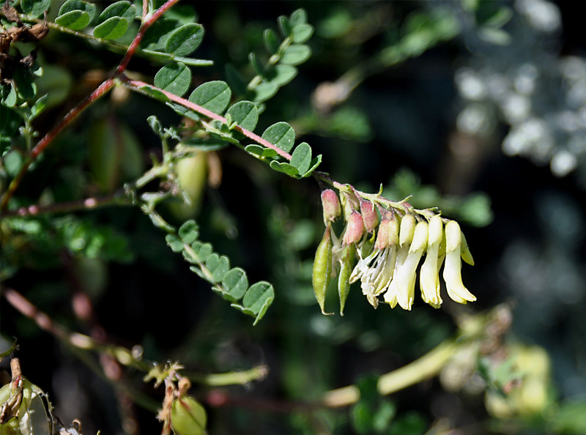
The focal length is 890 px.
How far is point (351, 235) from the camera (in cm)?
15.0
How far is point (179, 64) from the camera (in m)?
0.160
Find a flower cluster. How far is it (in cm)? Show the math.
Position in the image: (395, 250)
Endpoints: (324, 217), (475, 298)
Size in pixels = √((475 − 324)² + (298 − 217)²) = 171 px
True size ≈ 2.9 cm
Depth = focal length × true size ÷ size in pixels = 890 × 2.9 ÷ 171 = 15.1 cm
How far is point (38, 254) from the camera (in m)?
0.209
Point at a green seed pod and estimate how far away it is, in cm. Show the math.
Position in the image: (322, 269)
Endpoints: (321, 313), (328, 225)
Size in pixels = √((328 − 321)² + (313 − 225)²) = 88 px
True size ≈ 1.5 cm
Depth = focal length × true size ÷ size in pixels = 890 × 1.5 ÷ 88 = 15.2 cm
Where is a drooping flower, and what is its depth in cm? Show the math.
Position in the image: (432, 264)
Endpoints: (429, 304), (436, 215)
Size in pixels = √((436 − 429)² + (304 − 215)²) = 89 px
True size ≈ 1.5 cm
Depth = focal length × true size ÷ size in pixels = 890 × 1.5 ÷ 89 = 15.0 cm
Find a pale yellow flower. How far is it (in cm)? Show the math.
Position in the image: (455, 265)
Endpoints: (450, 220), (459, 302)
Size in pixels = √((459 − 450)² + (302 − 220)²) = 82 px
True size ≈ 1.4 cm
Depth = focal length × true size ÷ size in pixels = 890 × 1.4 ÷ 82 = 15.2 cm
